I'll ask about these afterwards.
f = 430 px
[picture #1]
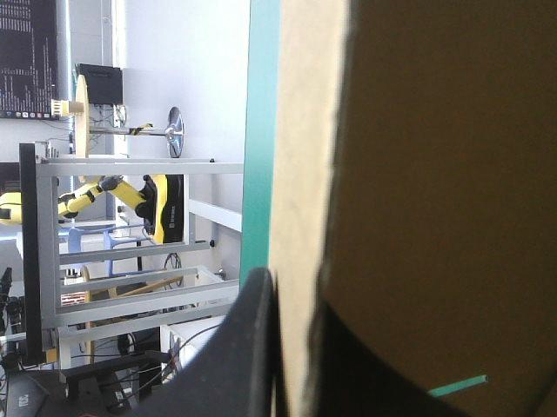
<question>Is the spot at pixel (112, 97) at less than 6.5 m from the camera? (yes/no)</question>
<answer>Yes</answer>
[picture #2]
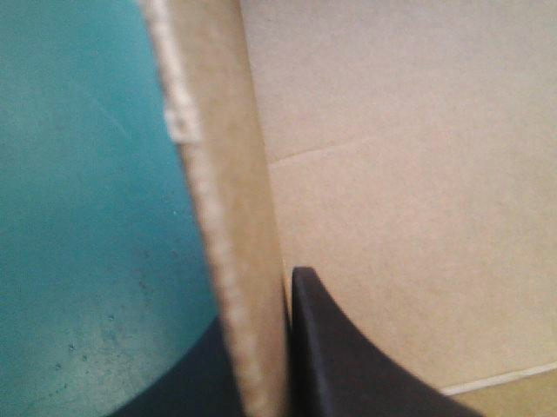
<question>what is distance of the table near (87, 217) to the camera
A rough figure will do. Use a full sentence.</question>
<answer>By my estimate, the table near (87, 217) is 0.3 m from the camera.</answer>
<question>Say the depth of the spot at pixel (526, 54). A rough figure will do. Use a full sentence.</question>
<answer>The camera is separated from the spot at pixel (526, 54) by 0.2 m.</answer>
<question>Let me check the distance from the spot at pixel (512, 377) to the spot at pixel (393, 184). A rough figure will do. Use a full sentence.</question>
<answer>The straight-line distance between the spot at pixel (512, 377) and the spot at pixel (393, 184) is 0.1 m.</answer>
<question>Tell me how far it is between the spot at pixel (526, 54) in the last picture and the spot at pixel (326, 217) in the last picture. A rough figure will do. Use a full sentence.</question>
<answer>In the real scene, the spot at pixel (526, 54) in the last picture and the spot at pixel (326, 217) in the last picture are separated by 0.1 m, point to point.</answer>
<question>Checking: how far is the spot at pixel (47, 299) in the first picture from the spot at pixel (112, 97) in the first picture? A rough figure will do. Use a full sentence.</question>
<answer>In the real scene, the spot at pixel (47, 299) in the first picture and the spot at pixel (112, 97) in the first picture are separated by 3.3 m, point to point.</answer>
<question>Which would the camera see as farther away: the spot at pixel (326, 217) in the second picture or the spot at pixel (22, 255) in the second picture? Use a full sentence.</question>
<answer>Ranking the spot at pixel (326, 217) in the second picture and the spot at pixel (22, 255) in the second picture by depth, the farther comes out as the spot at pixel (22, 255) in the second picture.</answer>
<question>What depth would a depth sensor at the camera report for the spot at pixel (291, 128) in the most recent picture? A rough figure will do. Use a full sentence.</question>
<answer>The spot at pixel (291, 128) in the most recent picture sits 0.2 m from the camera.</answer>
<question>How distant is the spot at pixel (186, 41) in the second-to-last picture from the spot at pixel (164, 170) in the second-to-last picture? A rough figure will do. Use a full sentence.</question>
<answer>The straight-line distance between the spot at pixel (164, 170) in the second-to-last picture and the spot at pixel (186, 41) in the second-to-last picture is 1.3 m.</answer>
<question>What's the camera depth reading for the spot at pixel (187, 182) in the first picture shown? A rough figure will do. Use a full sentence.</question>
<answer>Relative to the camera, the spot at pixel (187, 182) in the first picture shown sits at a depth of 2.9 m.</answer>
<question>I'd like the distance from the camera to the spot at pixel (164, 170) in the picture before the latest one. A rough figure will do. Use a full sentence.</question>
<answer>Seen from the camera, the spot at pixel (164, 170) in the picture before the latest one lies at a depth of 2.0 m.</answer>
